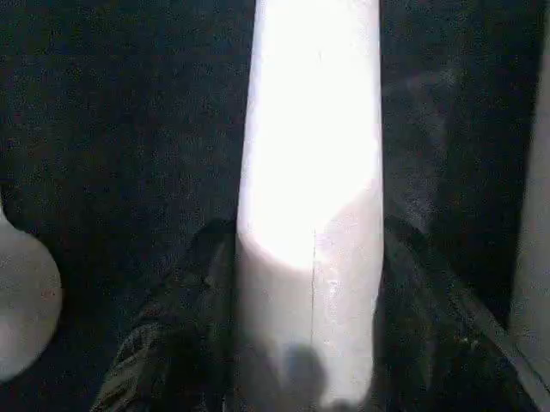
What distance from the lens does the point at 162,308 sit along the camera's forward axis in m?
0.065

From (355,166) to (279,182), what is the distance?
0.062 feet

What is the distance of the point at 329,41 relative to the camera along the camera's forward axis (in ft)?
0.290

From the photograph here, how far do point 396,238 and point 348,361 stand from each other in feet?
0.103

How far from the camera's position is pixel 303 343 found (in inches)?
2.99

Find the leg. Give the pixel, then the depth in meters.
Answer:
(309, 172), 0.081 meters

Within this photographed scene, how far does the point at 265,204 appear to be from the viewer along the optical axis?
0.082 meters

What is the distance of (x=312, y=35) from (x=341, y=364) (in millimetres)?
81

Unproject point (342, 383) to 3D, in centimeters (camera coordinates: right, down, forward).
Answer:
(1.5, 3.9, 7.6)

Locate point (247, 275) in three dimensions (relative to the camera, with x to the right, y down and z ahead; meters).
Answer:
(-0.007, 0.016, 0.082)

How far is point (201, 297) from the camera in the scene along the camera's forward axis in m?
0.067

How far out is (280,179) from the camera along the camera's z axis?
0.082 m

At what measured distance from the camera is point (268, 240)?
3.16 inches

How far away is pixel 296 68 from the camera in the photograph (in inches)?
3.41

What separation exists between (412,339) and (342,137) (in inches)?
1.89
